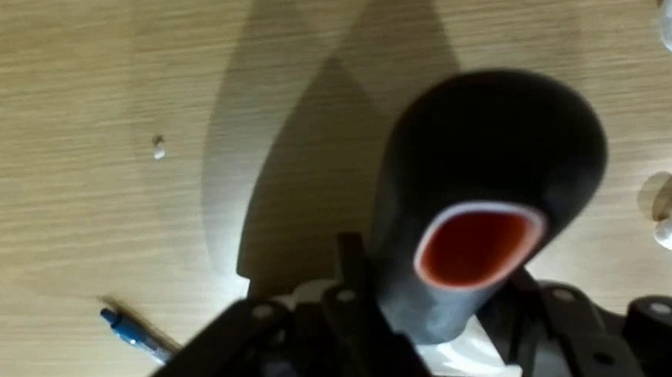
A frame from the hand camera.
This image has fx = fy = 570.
Along the camera's viewing axis, point column 263, row 249 is 273 mm out.
In the real scene, point column 263, row 249 and point column 587, row 71 are separated by 158 mm, point to point.
The distance from the camera to point column 108, row 102 is 216 mm.
The depth of point column 256, row 246 is 272 mm.
Comparing point column 587, row 71 and point column 243, row 159, the more distant object is point column 243, row 159.
Point column 461, row 55 has a depth from the camera of 197 mm.
Point column 388, row 103 sits 211 mm from the camera.
